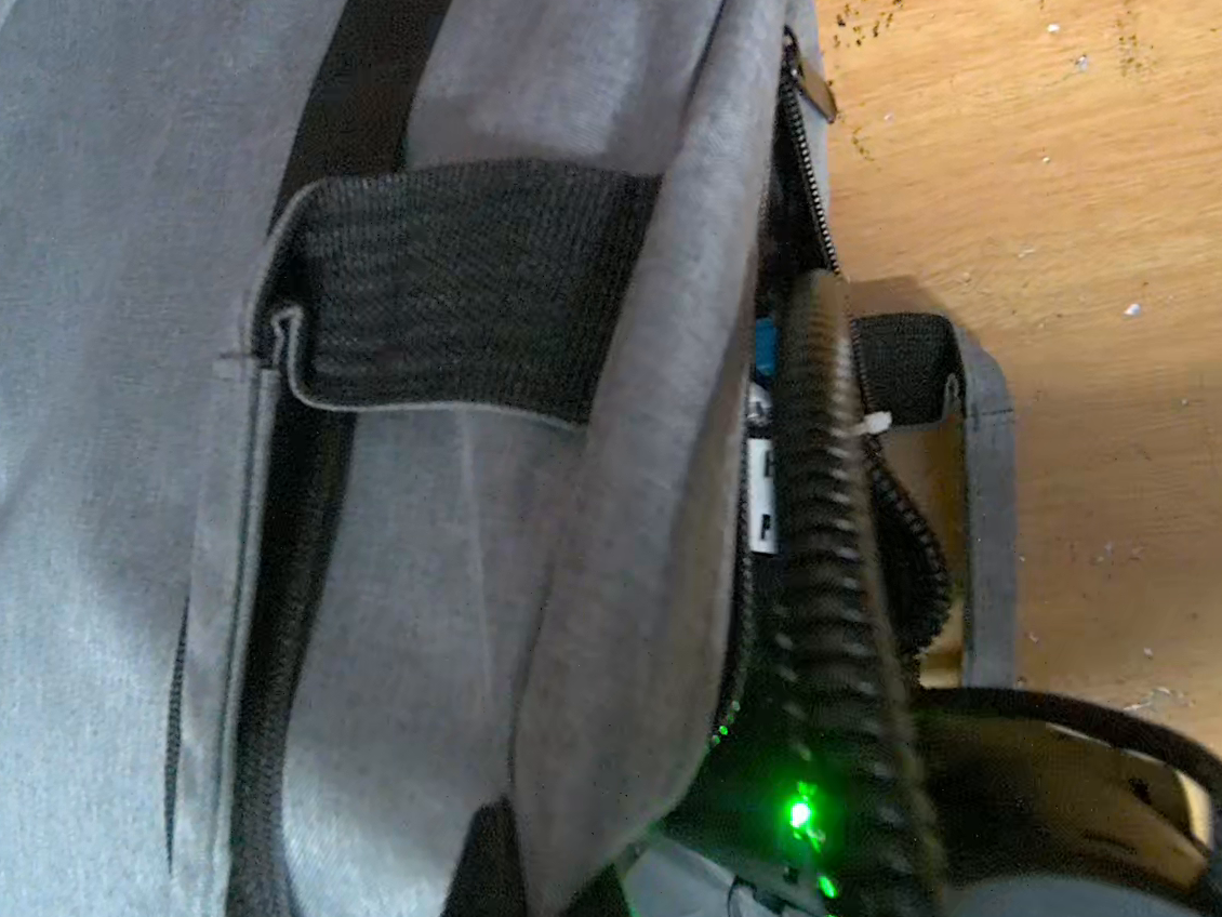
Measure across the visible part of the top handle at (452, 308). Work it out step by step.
Actual span: about 3.3 cm
Edge pixels: (446, 405), (462, 165)
Span in the image = sqrt((462 - 446)^2 + (405 - 165)^2) = 241 px
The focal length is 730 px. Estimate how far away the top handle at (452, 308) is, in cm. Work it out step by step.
Depth = focal length * actual span / span in the image = 730 * 3.3 / 241 = 10.0 cm
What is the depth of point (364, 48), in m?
0.151
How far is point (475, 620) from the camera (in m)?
0.108
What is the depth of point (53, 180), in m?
0.228
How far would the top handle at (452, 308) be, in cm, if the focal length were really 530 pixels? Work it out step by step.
Depth = focal length * actual span / span in the image = 530 * 3.3 / 241 = 7.3 cm
